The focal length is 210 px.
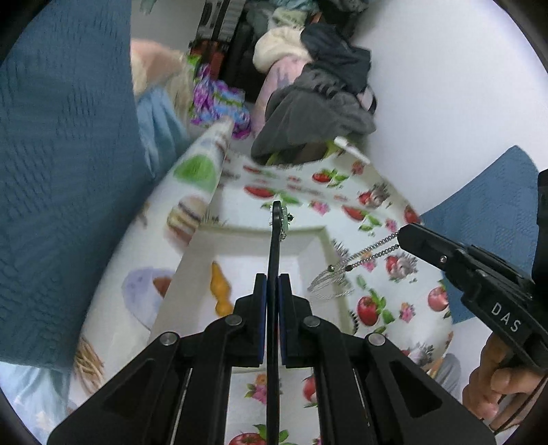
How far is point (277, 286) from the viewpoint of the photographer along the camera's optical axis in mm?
110

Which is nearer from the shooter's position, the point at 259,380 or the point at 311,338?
the point at 311,338

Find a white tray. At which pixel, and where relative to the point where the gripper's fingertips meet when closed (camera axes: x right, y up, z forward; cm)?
(322, 240), offset (7.3, 1.4, 16.8)

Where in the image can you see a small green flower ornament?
(285, 219)

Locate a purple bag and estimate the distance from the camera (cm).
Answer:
(219, 99), 108.5 cm

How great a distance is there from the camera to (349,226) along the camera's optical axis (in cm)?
47.5

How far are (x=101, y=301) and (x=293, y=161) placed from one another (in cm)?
86.7

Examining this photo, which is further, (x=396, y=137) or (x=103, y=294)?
(x=396, y=137)

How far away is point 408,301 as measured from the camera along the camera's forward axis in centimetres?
42.6

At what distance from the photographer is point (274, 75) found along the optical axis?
0.888 m

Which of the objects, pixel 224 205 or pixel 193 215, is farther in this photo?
pixel 224 205

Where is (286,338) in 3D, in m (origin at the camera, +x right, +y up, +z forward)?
(0.005, -0.043, 0.072)

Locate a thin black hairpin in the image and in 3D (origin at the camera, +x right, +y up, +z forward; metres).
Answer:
[274,246], at (0.001, -0.014, 0.138)

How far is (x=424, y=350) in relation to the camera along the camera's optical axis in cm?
33.6

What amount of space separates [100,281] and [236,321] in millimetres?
161

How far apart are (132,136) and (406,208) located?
2.185ft

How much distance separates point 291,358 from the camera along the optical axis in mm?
65

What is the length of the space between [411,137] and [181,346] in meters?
0.932

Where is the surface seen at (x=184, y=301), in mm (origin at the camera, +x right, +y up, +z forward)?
(-131, -113, 280)

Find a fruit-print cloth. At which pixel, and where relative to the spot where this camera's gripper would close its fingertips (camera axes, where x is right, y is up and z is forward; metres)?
[373,305], offset (0.219, -0.136, 0.264)

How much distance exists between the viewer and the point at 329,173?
0.727 meters

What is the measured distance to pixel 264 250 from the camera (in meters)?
0.342

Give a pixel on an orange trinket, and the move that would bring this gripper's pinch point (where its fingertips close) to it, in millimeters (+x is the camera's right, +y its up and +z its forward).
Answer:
(219, 288), offset (-77, -56, 162)
